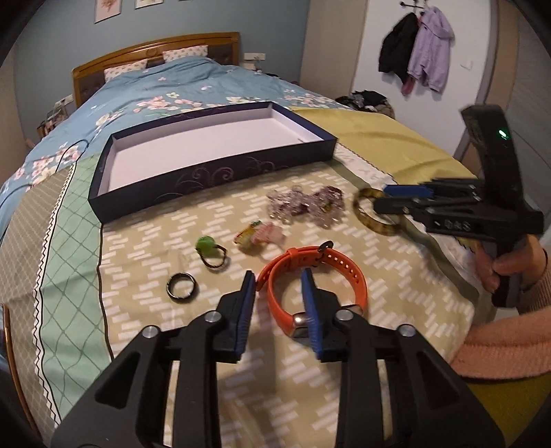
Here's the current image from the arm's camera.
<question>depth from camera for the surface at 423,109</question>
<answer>1.185 m</answer>
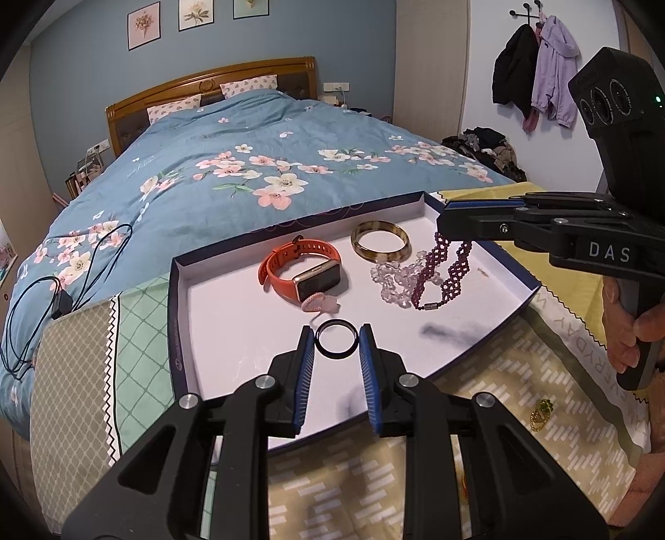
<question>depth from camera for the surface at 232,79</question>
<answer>1.472 m</answer>
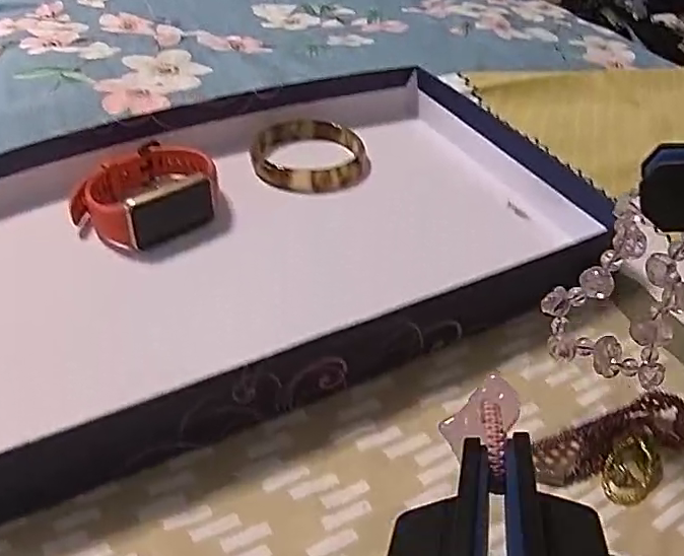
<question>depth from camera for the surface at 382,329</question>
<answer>0.208 m</answer>
